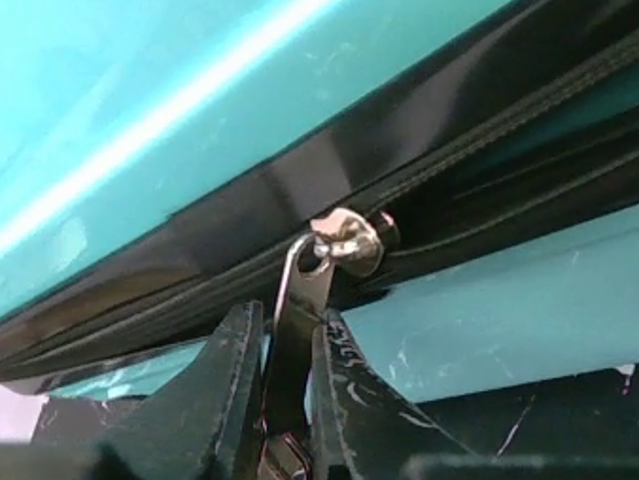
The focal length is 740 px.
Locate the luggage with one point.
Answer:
(67,2)

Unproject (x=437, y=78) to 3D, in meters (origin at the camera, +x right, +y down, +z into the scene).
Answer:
(0.018, -0.024, 0.110)

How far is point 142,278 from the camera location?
0.16 meters

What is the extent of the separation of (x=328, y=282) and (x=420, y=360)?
0.236 ft

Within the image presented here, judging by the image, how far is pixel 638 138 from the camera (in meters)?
0.11

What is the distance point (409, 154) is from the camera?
0.12 m

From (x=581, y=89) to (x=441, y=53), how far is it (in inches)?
0.82

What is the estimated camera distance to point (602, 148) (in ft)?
0.38

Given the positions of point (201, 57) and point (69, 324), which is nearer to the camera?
point (201, 57)

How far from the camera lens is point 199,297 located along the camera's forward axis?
156 millimetres

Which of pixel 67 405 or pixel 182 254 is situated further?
pixel 67 405

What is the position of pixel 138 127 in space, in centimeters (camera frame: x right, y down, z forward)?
(-3.3, -2.1, 13.3)

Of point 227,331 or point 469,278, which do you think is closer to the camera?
point 227,331

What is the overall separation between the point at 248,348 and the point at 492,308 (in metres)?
0.07

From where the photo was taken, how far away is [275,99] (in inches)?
4.75

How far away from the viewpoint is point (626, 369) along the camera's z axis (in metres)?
0.22

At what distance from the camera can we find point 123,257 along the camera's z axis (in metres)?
0.15

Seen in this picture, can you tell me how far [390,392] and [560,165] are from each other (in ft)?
0.15

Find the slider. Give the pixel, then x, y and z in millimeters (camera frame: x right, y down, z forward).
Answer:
(348, 239), at (5, 0, 130)
